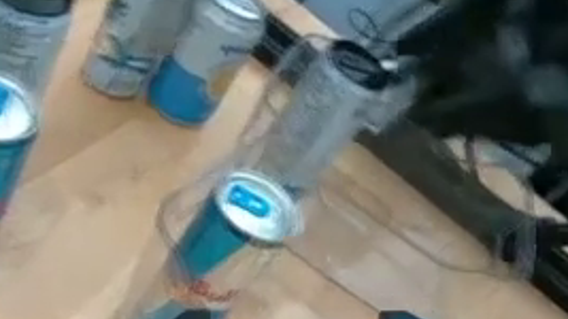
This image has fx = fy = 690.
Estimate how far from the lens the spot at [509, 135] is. about 46.6 cm
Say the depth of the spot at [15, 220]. about 46.5 cm
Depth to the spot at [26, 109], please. about 35.1 cm
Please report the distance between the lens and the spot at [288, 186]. about 55.5 cm
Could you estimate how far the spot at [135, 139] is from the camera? about 58.7 cm
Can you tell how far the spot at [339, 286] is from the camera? about 59.4 cm
